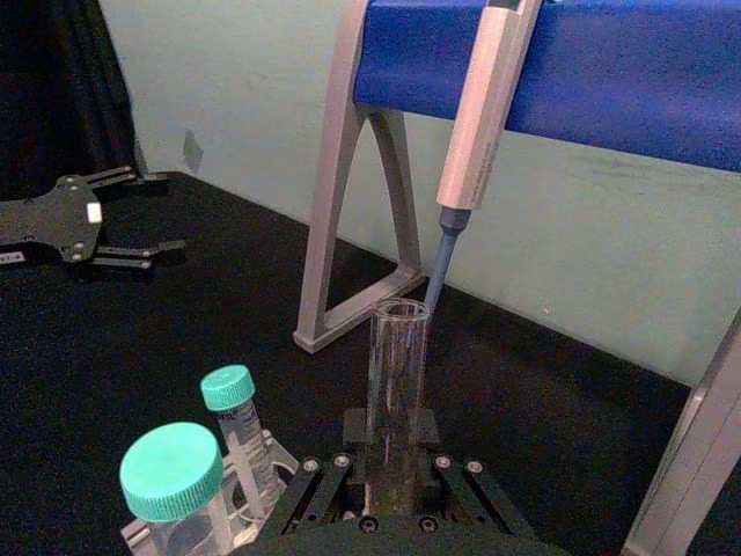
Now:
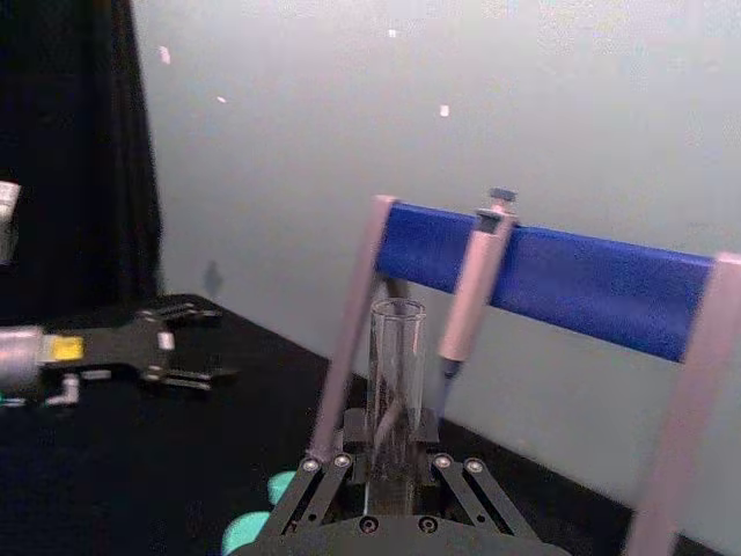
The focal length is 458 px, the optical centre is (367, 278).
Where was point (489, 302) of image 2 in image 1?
[505, 124]
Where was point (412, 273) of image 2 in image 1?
[400, 99]
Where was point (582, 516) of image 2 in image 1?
[612, 389]
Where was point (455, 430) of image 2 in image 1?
[460, 298]
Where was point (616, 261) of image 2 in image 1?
[711, 30]
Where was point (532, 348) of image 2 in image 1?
[560, 196]
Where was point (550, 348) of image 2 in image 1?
[584, 194]
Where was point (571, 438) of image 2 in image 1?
[603, 303]
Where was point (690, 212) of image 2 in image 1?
out of view
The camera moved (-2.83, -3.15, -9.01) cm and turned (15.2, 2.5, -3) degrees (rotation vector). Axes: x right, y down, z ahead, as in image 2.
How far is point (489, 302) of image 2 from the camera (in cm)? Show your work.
In image 1: (505, 124)
Lens distortion: small
Corrected for the turn = (505, 124) rotated by (-15.2, -2.5, 3) degrees = (482, 258)
Disparity in y = 258 - 302 = -44 px
Pixels from centre = 258 - 278 = -20 px
Depth = (focal length * move down - pixels from centre * move ahead) / disparity = (458 * (-3.15) - (-20) * (-9.01)) / (-44) = (-1442.7 - 180.2) / (-44) = -1622.9 / (-44) = 36.9 cm
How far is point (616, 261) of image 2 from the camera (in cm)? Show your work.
In image 1: (711, 30)
Lens distortion: small
Corrected for the turn = (711, 30) rotated by (-15.2, -2.5, 3) degrees = (660, 190)
Disparity in y = 190 - 261 = -71 px
Pixels from centre = 190 - 278 = -88 px
Depth = (focal length * move down - pixels from centre * move ahead) / disparity = (458 * (-3.15) - (-88) * (-9.01)) / (-71) = (-1442.7 - 792.88) / (-71) = -2235.58 / (-71) = 31.5 cm
